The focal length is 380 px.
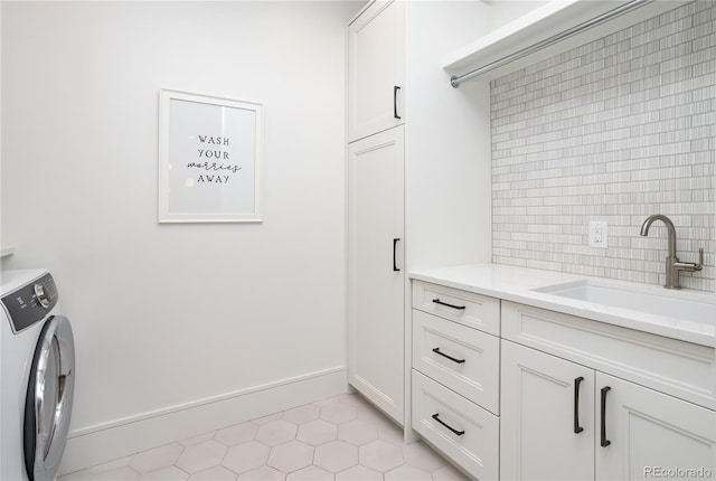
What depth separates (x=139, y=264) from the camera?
1.84 meters

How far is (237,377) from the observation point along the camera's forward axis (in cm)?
211

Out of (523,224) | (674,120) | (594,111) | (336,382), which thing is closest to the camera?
(674,120)

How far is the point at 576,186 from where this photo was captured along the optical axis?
1722 mm

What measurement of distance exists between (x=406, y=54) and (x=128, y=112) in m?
1.36

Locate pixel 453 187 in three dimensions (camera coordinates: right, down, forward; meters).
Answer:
(0.50, -0.28, 1.98)

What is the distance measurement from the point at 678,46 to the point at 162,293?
7.95 feet

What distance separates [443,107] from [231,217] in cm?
126

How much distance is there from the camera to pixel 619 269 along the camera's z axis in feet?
5.20

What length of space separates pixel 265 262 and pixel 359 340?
73 cm

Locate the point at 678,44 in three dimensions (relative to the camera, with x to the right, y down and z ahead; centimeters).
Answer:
(117, -72, 139)

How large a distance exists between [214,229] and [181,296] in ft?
1.25

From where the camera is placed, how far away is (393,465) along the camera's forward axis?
1724 millimetres

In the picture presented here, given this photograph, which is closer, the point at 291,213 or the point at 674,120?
the point at 674,120

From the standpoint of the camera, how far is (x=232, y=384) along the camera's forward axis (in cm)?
209

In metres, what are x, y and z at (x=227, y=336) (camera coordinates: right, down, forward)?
(-0.71, 0.52, 2.07)

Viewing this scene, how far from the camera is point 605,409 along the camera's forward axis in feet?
3.58

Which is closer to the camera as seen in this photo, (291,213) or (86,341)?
(86,341)

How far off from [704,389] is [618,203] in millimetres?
886

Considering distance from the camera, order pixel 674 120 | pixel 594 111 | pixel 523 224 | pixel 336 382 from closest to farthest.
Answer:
1. pixel 674 120
2. pixel 594 111
3. pixel 523 224
4. pixel 336 382

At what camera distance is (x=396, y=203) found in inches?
75.0

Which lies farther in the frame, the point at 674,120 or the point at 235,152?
the point at 235,152

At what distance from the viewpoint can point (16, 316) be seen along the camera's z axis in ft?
3.71
